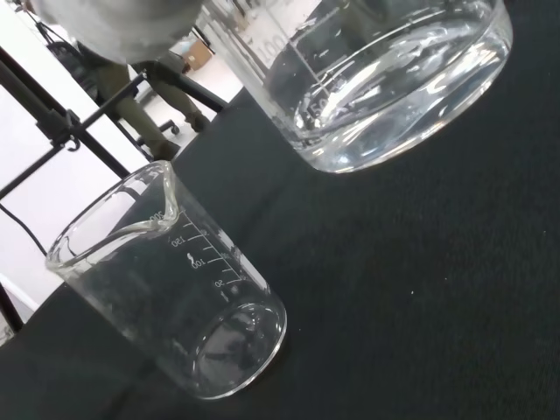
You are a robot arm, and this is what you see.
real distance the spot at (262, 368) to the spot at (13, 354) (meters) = 0.30
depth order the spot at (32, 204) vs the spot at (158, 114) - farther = spot at (158, 114)
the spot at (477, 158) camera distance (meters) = 0.28
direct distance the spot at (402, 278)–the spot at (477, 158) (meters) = 0.08
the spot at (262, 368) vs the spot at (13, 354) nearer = spot at (262, 368)
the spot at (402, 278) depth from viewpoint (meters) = 0.24
